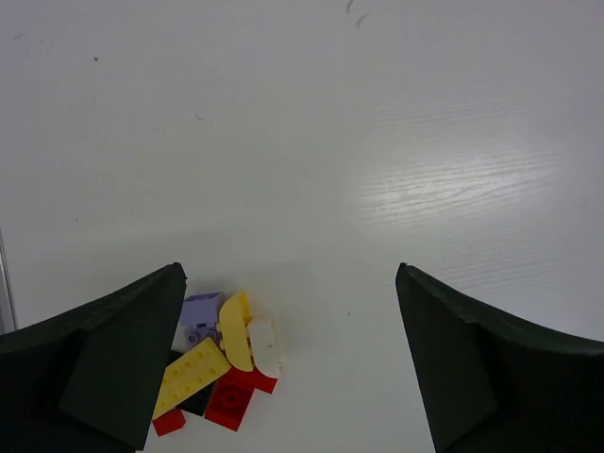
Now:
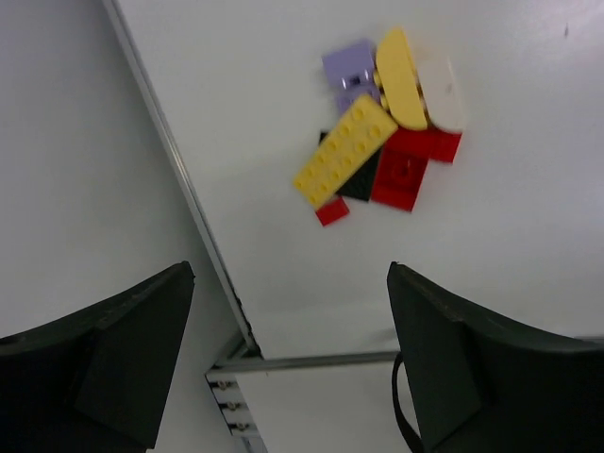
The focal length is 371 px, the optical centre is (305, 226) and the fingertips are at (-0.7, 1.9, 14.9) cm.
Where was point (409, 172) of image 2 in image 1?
[236, 400]
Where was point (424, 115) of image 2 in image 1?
[250, 360]
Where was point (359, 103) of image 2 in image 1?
[201, 346]
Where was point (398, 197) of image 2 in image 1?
[227, 418]
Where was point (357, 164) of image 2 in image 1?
[194, 391]
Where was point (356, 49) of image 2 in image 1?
[207, 301]
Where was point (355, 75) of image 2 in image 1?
[202, 323]
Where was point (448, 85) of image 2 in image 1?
[269, 344]
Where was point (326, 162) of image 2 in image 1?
[168, 384]
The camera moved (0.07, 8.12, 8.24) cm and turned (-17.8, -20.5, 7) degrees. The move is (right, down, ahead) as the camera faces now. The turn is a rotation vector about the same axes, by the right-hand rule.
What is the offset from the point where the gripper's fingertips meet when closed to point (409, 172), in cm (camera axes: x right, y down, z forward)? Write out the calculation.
In image 1: (236, 400)
Lens distortion: small
Without the rotation = (236, 400) rotated by (17.8, 20.5, -7) degrees = (384, 272)
Disparity in y = 272 - 172 = 100 px
Pixels from centre = 272 - 226 = 46 px
Depth = (focal length · move down - pixels from centre · move ahead) / disparity = (371 · 8.12 - 46 · 8.24) / 100 = (3012.52 - 379.04) / 100 = 2633.48 / 100 = 26.3 cm
Right of the camera = (x - centre x) · depth / focal length = (409 - 305) · 26.3 / 371 = 7.4 cm
Down from the camera = (y - centre y) · depth / focal length = (172 - 226) · 26.3 / 371 = -3.8 cm
Offset = (right, down, depth) - fingertips = (7.4, -3.8, 26.3) - (-0.7, 1.9, 14.9) = (8.1, -5.7, 11.4) cm
If I closed now, would that point be between the fingertips? no
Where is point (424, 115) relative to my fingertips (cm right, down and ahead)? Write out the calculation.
In image 1: (250, 360)
Lens distortion: small
Without the rotation = (250, 360) rotated by (17.8, 20.5, -7) degrees = (394, 237)
Disparity in y = 237 - 115 = 122 px
Pixels from centre = 237 - 226 = 11 px
Depth = (focal length · move down - pixels from centre · move ahead) / disparity = (371 · 8.12 - 11 · 8.24) / 122 = (3012.52 - 90.64) / 122 = 2921.88 / 122 = 23.9 cm
Right of the camera = (x - centre x) · depth / focal length = (424 - 305) · 23.9 / 371 = 7.7 cm
Down from the camera = (y - centre y) · depth / focal length = (115 - 226) · 23.9 / 371 = -7.2 cm
Offset = (right, down, depth) - fingertips = (7.7, -7.2, 23.9) - (-0.7, 1.9, 14.9) = (8.4, -9.1, 9.0) cm
If I closed now, would that point be between the fingertips? no
